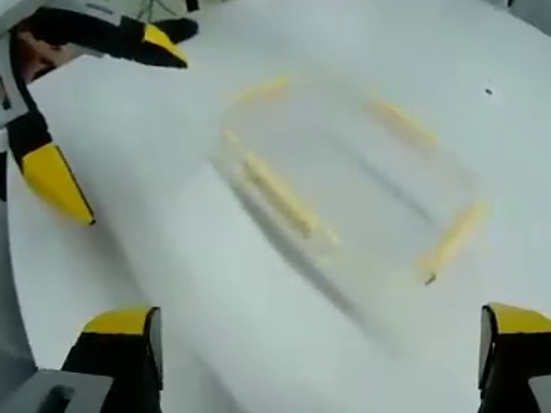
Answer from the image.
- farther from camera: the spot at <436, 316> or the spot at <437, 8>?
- It would be the spot at <437, 8>.
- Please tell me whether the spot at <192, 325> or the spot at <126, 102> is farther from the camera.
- The farther one is the spot at <126, 102>.
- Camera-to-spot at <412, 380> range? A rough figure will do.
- Maybe 17 centimeters.
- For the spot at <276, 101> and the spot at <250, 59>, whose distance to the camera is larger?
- I'd go with the spot at <250, 59>.
